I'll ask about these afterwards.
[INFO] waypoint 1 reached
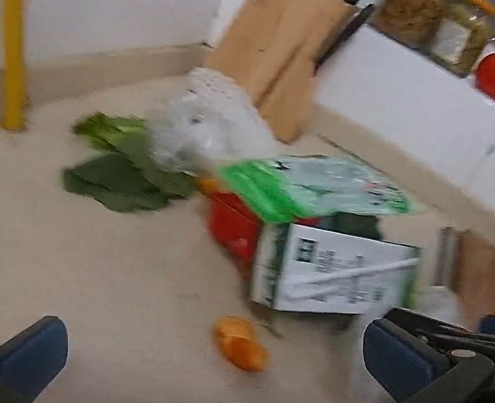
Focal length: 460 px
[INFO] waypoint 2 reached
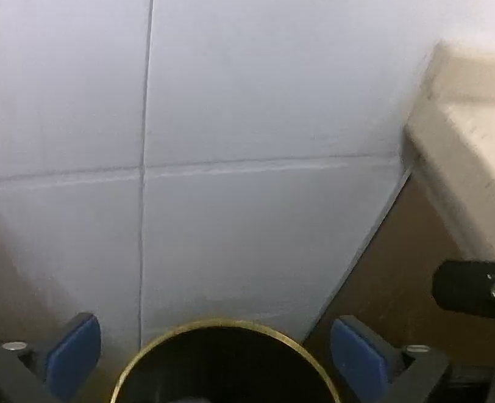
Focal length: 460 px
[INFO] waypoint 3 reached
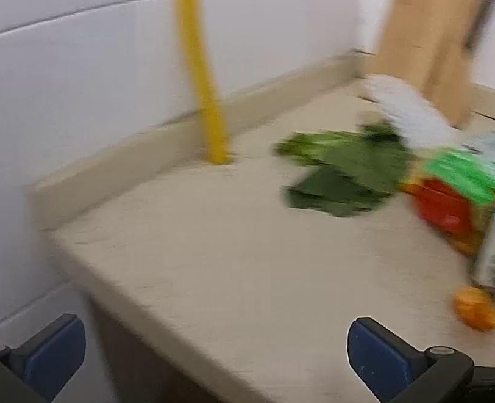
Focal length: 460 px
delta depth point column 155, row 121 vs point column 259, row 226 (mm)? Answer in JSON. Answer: {"estimate_mm": 61}
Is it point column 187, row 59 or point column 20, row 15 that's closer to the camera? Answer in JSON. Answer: {"estimate": "point column 20, row 15"}
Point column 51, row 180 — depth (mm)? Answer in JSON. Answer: {"estimate_mm": 354}
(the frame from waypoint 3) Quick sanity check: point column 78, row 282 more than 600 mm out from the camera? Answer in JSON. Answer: {"estimate": false}
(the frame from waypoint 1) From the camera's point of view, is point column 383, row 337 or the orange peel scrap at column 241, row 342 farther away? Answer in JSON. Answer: {"estimate": "orange peel scrap at column 241, row 342"}
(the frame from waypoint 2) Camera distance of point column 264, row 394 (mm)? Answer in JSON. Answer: {"estimate_mm": 493}
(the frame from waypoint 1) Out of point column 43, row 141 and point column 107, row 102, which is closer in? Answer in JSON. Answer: {"estimate": "point column 43, row 141"}
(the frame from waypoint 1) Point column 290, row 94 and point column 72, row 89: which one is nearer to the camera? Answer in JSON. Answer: {"estimate": "point column 72, row 89"}
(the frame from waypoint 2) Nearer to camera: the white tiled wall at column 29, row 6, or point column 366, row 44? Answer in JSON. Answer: {"estimate": "white tiled wall at column 29, row 6"}
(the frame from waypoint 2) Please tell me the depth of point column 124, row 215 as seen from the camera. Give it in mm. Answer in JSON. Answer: {"estimate_mm": 339}
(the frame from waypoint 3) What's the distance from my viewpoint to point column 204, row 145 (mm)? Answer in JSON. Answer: {"estimate_mm": 465}
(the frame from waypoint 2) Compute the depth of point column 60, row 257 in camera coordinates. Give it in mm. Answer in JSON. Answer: {"estimate_mm": 353}
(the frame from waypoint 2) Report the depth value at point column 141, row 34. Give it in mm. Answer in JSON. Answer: {"estimate_mm": 237}
